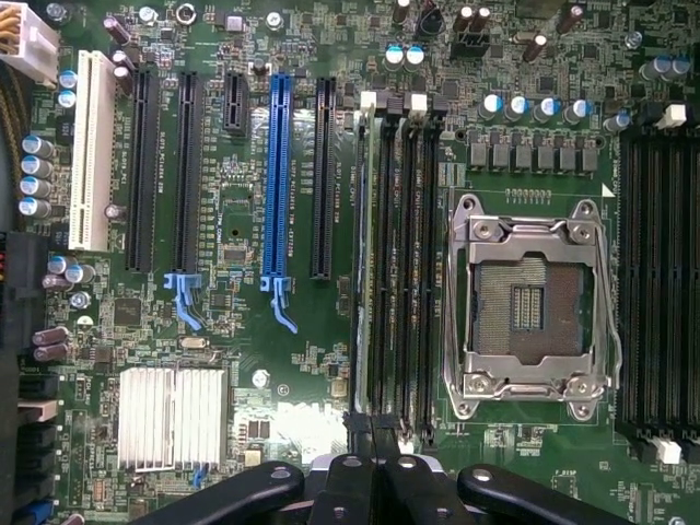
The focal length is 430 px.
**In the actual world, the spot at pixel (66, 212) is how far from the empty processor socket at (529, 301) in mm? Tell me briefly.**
Straight line: 217 millimetres.

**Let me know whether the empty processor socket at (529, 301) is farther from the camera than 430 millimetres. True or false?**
false

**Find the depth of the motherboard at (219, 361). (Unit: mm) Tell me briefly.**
Looks like 196 millimetres.

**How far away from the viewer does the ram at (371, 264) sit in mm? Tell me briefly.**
Looks like 198 millimetres.

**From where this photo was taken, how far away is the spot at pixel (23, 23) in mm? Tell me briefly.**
About 175 millimetres.

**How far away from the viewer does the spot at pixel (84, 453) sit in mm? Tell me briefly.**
193 millimetres.

